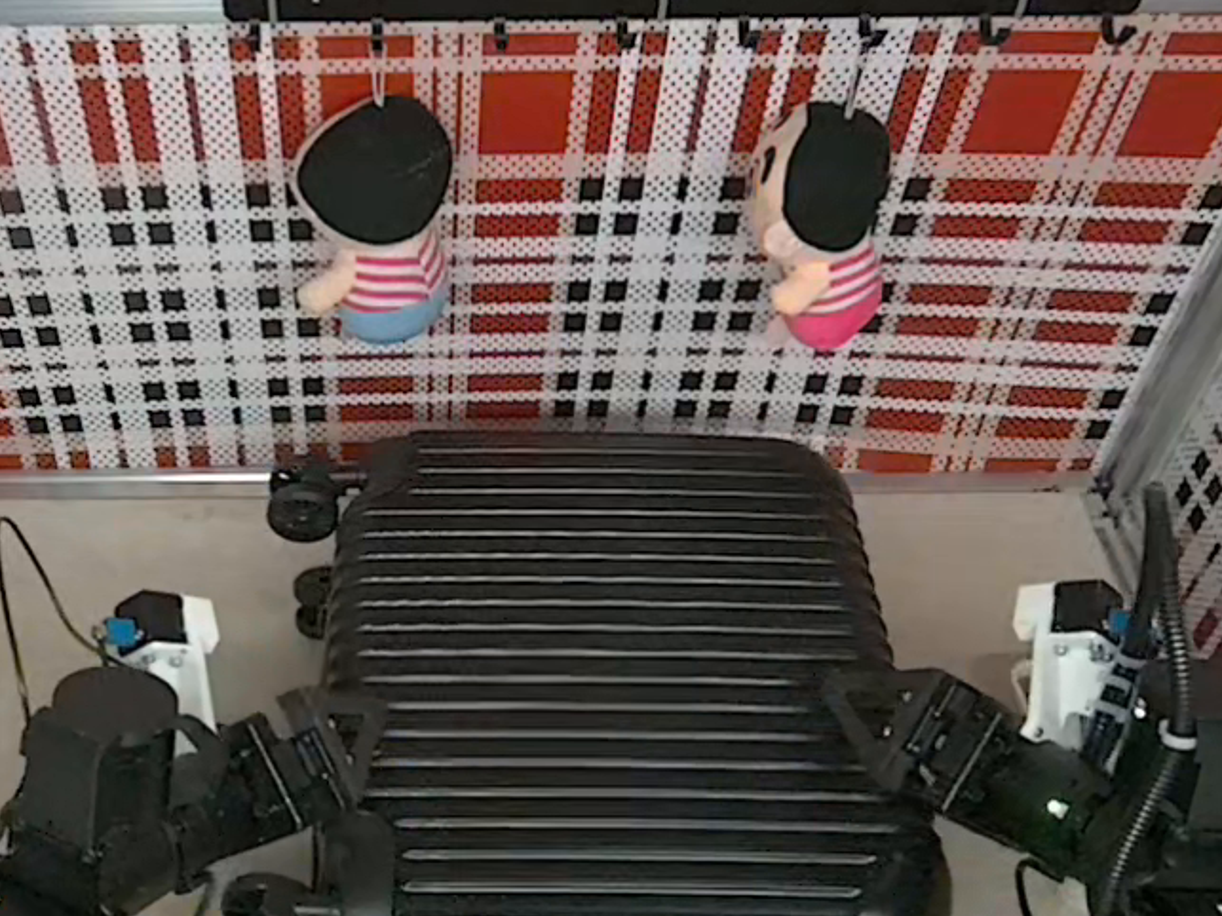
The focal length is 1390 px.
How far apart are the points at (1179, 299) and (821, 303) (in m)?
0.36
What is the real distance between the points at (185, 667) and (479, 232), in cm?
52.5
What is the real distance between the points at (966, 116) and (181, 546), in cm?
70.7
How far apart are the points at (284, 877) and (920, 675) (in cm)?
36.2
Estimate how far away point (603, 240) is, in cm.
111.4
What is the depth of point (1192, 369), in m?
1.14
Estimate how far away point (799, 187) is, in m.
0.95
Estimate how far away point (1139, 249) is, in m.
1.10
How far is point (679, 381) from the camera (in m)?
1.24
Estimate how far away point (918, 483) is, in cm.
126.9
